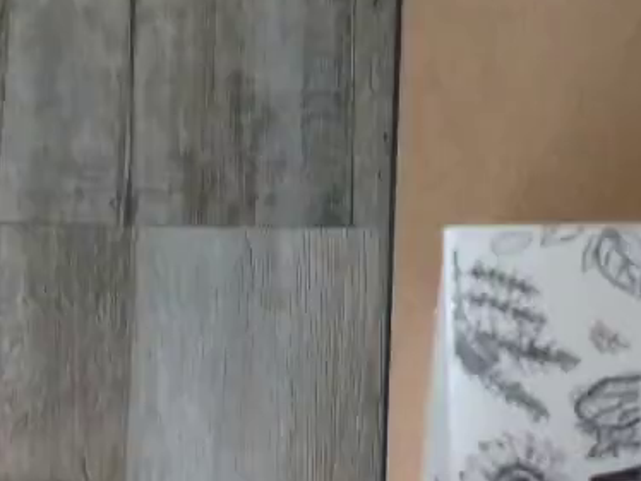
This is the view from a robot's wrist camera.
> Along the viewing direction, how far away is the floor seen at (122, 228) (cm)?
40.3 cm.
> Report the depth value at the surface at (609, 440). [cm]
13.0 cm.
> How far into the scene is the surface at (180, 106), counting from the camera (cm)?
40.9 cm.
